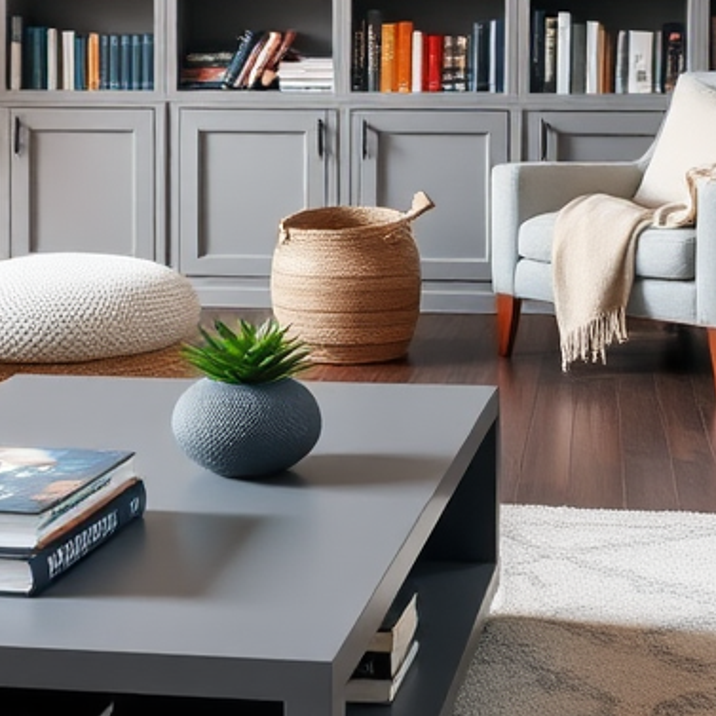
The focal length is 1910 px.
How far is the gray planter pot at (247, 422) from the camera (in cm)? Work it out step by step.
Opposite edges: (171, 428), (321, 428)
Actual span ≈ 17.0 cm
Span in pixels = 321 - 171 = 150 px
Distance from the camera = focal length * actual span / span in pixels = 1910 * 17.0 / 150 = 216.5 cm
